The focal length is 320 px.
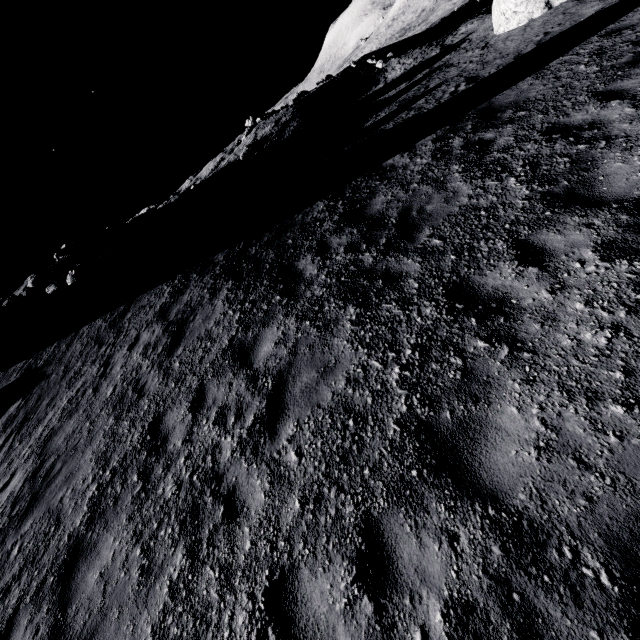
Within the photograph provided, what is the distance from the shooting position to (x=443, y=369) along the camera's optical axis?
3.84m

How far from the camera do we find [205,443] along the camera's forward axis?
5.14 m

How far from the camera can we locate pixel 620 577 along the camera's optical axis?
2.13m

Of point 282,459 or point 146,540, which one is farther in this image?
point 146,540

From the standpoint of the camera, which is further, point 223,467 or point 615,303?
point 223,467

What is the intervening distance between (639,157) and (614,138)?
0.76 meters

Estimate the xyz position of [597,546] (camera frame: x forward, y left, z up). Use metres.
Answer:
(2.28, -1.98, -1.61)

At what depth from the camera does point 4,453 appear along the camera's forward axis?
8.75m

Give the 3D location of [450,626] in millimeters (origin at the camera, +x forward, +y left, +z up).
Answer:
(2398, -978, -2297)

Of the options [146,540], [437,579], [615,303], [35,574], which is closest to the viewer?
[437,579]

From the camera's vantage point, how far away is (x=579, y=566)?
2.26 metres

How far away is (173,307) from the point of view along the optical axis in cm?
901

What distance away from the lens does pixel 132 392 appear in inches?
287

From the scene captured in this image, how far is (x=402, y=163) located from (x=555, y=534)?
8.14 metres

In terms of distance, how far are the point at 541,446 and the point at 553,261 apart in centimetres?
243

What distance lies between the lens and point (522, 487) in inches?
107

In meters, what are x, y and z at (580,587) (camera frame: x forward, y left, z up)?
(2.20, -1.79, -1.84)

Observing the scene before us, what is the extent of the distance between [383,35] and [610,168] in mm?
88760

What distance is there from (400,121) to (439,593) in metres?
12.4

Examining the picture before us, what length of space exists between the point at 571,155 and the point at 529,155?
2.34ft

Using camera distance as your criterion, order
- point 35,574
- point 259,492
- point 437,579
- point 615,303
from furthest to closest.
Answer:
1. point 35,574
2. point 259,492
3. point 615,303
4. point 437,579

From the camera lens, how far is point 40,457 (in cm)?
743

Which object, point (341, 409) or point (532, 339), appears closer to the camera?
point (532, 339)
